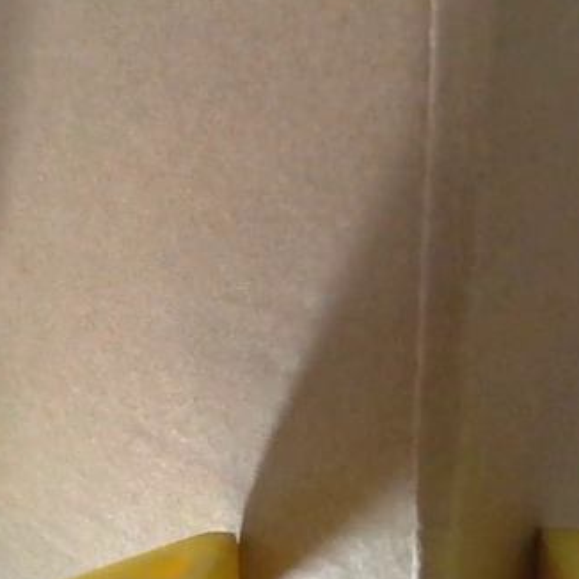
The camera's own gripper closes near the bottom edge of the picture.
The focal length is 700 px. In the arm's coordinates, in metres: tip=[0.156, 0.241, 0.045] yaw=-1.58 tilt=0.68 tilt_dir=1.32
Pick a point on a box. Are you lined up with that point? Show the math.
Box: pixel (203, 224)
Going straight down, the gripper lands at: (383, 566)
Offset right in the picture ≈ -0.017 m
Offset up in the picture ≈ 0.046 m
Picture right, in the arm's axes = (cos(yaw), sin(yaw)) = (cos(-1.58), sin(-1.58)) = (-0.009, -1.000)
Picture up, in the arm's axes = (-sin(yaw), cos(yaw)) = (1.000, -0.009)
Move = offset right · picture right + offset up · picture up = -0.017 · (-0.009, -1.000) + 0.046 · (1.000, -0.009) = (0.046, 0.017) m
Target = tip + move = (0.156, 0.241) + (0.046, 0.017) = (0.202, 0.258) m
Length of the move = √(0.046² + 0.017²) = 0.049 m
Lined up (within 0.02 m)? 0.049 ≥ 0.02, so no
